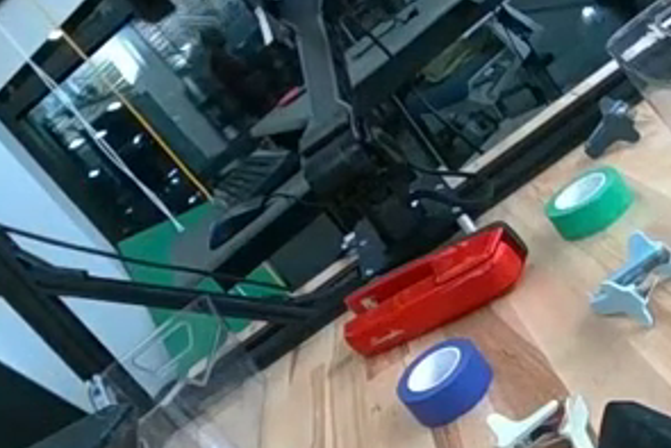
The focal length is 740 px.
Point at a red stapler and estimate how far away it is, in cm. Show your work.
Pixel: (451, 280)
Opposite edges: (343, 333), (524, 247)
Apparent span = √((524 − 343)² + (333 − 247)²) = 200 px
Physical span ≈ 17.0 cm
Distance from the camera = focal length × physical span / apparent span = 740 × 17.0 / 200 = 62.9 cm
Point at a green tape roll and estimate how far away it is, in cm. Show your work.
Pixel: (587, 203)
Opposite edges: (555, 227), (625, 180)
Apparent span = √((625 − 555)² + (227 − 180)²) = 84 px
Physical span ≈ 6.1 cm
Distance from the camera = focal length × physical span / apparent span = 740 × 6.1 / 84 = 53.7 cm
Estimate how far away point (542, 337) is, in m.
0.491
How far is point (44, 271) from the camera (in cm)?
76.6
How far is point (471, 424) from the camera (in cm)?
46.5
